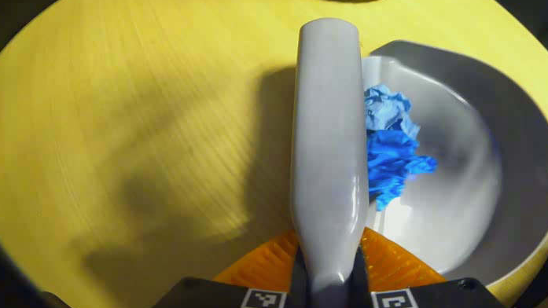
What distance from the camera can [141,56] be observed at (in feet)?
0.62

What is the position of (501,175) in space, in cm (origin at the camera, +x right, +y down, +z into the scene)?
(19.2, 3.2, 15.3)

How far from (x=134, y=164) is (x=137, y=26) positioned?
0.16 metres

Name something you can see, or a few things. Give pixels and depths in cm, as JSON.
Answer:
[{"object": "dustpan", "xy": [497, 157], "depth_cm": 15.5}, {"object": "trash", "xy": [391, 145], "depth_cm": 13.6}]

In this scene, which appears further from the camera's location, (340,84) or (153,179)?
(153,179)

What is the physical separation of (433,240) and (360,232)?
89 mm

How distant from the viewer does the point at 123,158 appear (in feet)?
0.54

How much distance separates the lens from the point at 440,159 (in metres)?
0.16

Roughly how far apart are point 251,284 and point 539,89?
1.375 feet

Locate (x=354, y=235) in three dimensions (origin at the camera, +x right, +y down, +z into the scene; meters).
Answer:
(0.034, 0.043, 0.106)

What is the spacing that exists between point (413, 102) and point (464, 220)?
117mm

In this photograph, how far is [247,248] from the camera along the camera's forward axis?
15.5cm

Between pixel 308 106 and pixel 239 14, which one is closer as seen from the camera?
pixel 308 106

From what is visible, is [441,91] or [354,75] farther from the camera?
[441,91]

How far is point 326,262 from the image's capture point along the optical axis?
0.10m

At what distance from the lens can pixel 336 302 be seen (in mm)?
95

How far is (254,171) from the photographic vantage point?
167 mm

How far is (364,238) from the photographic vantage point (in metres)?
0.12
